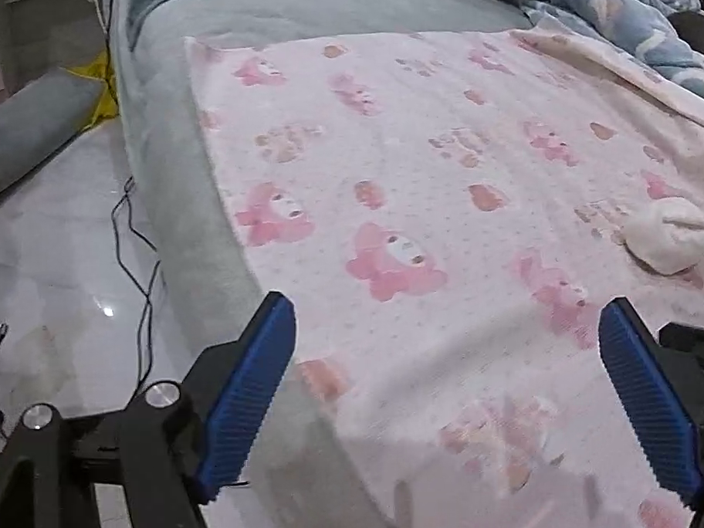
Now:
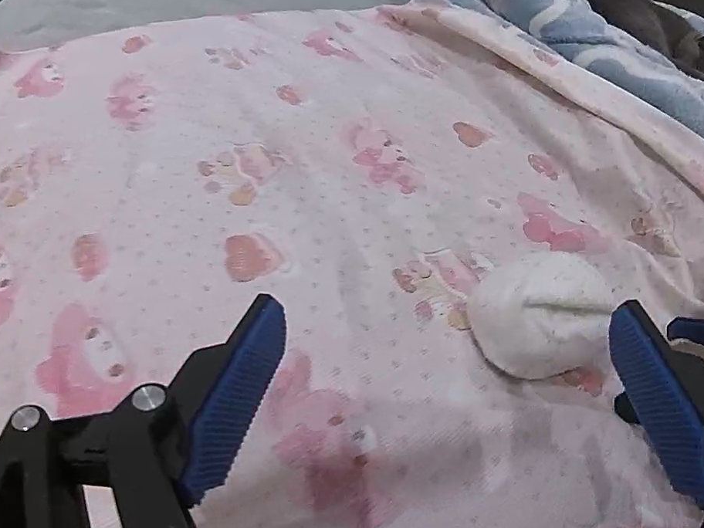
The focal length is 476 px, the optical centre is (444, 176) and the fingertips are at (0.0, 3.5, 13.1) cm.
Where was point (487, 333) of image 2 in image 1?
[639, 241]
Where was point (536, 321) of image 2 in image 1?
[669, 230]
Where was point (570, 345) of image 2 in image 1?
[688, 246]
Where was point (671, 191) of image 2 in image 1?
out of view
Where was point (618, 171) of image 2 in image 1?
out of view
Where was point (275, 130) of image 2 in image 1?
[474, 121]
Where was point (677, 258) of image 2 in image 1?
out of view
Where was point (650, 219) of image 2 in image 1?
out of view
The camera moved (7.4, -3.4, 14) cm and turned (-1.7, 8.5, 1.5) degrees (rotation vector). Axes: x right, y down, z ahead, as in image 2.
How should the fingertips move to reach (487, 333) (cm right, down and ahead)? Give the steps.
Match in image 1: (639, 241)
Lens distortion: small
With the camera's turn undone = (639, 241) rotated by (1.7, -8.5, -1.5) degrees = (562, 220)
Parallax in y = 220 - 333 = -113 px
Pixels from centre = 220 - 176 = 44 px
Depth = (focal length × move down - pixels from centre × move ahead) / parallax = (476 × (-3.4) - 44 × 14) / (-113) = (-1618.4 - 616) / (-113) = -2234.4 / (-113) = 19.8 cm
Right of the camera ≈ 1.9 cm
Down from the camera ≈ 6.8 cm
Offset = (right, down, depth) - fingertips = (1.9, 6.8, 19.8) - (0.0, 3.5, 13.1) = (1.9, 3.3, 6.7) cm
Between the fingers? no
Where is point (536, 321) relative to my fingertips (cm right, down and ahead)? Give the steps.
Match in image 1: (669, 230)
Lens distortion: significant, but it mostly cancels in the depth
With the camera's turn undone = (669, 230) rotated by (1.7, -8.5, -1.5) degrees = (588, 208)
Parallax in y = 208 - 321 = -113 px
Pixels from centre = 208 - 176 = 32 px
Depth = (focal length × move down - pixels from centre × move ahead) / parallax = (476 × (-3.4) - 32 × 14) / (-113) = (-1618.4 - 448) / (-113) = -2066.4 / (-113) = 18.3 cm
Right of the camera ≈ 3.7 cm
Down from the camera ≈ 5.8 cm
Offset = (right, down, depth) - fingertips = (3.7, 5.8, 18.3) - (0.0, 3.5, 13.1) = (3.7, 2.3, 5.2) cm
Between the fingers? no
